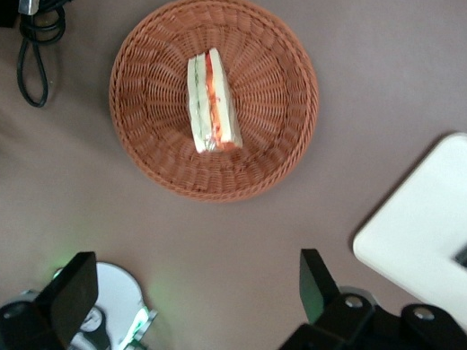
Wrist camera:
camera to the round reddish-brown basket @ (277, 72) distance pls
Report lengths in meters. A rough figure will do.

0.52 meters.

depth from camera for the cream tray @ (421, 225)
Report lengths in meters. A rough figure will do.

0.58 meters.

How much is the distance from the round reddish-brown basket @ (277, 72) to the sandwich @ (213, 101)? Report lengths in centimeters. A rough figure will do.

12 centimeters.

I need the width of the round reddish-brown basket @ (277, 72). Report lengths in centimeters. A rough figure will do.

30 centimeters.

